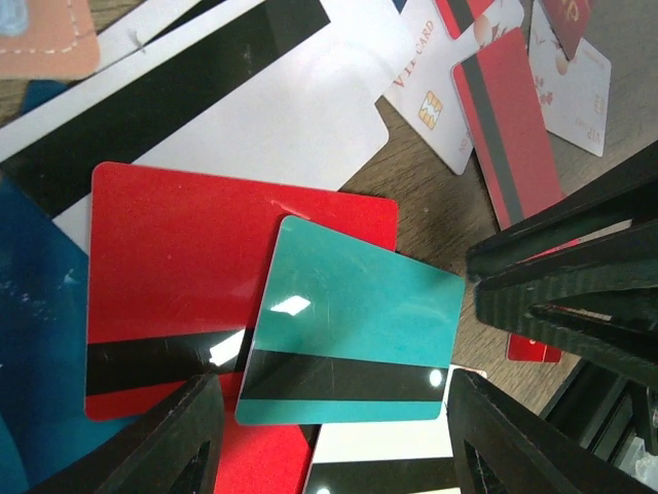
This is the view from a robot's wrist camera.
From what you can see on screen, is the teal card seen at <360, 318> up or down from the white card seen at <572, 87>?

Down.

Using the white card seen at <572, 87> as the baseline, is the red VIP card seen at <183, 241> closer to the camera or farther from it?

Closer.

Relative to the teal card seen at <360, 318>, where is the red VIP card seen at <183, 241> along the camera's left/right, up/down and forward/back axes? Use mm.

Left by 42 millimeters, up by 23 millimeters, back by 32 millimeters.

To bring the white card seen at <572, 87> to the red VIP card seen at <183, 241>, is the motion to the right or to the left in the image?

Left.

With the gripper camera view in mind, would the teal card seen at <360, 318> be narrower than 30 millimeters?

Nope.

